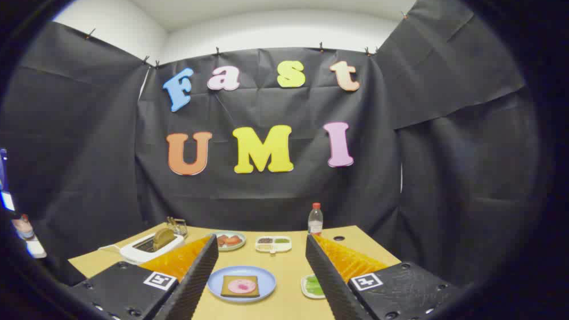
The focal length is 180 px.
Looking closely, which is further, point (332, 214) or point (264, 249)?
point (332, 214)

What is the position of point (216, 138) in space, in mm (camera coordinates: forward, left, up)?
(1057, 412, 149)

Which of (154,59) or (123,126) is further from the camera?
(154,59)

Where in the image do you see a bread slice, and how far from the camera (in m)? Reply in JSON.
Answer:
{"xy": [163, 237], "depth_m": 0.369}

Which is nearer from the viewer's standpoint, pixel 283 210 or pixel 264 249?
pixel 264 249

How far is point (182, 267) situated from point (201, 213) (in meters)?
1.07

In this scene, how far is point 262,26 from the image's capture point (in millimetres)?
1185

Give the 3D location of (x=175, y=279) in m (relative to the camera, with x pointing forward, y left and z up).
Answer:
(0.059, 0.053, -0.070)

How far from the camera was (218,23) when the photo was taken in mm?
1212

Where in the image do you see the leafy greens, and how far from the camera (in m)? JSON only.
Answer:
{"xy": [314, 286], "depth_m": 0.399}

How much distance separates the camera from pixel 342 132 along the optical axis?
43.01 inches

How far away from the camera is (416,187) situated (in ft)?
2.85

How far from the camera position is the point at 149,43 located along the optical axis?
3.297 ft

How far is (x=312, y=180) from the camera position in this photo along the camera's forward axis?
1.08 metres

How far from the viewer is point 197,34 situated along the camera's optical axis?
119.5 centimetres

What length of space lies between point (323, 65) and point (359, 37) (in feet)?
2.04

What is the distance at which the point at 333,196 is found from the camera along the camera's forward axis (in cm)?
108.7

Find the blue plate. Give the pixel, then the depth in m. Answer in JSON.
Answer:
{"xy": [212, 287], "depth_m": 0.356}

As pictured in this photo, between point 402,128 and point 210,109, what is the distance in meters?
1.25

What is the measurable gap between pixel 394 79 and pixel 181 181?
1594 mm
